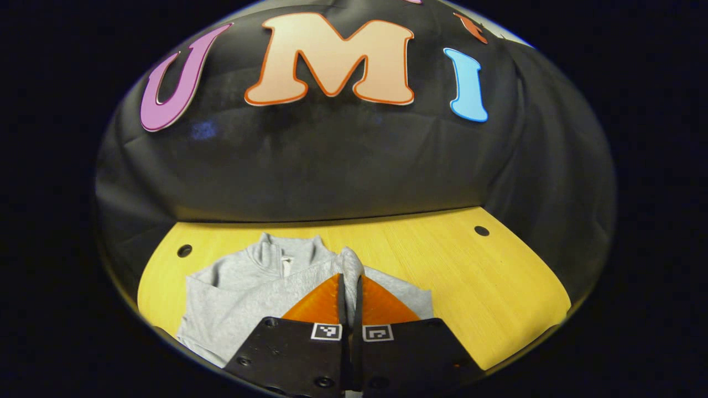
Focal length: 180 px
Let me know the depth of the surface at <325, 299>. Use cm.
Approx. 9.3 cm.
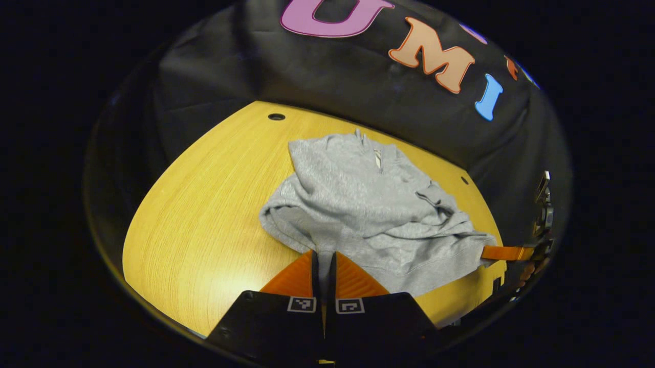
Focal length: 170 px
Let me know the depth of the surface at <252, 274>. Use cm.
Approx. 16.4 cm.
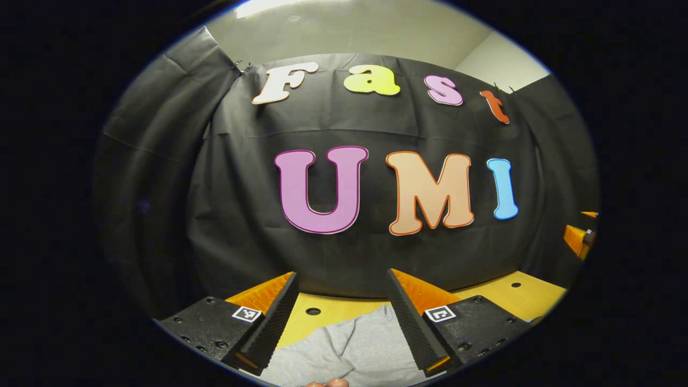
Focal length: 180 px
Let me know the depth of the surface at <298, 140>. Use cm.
Approx. 55.1 cm.
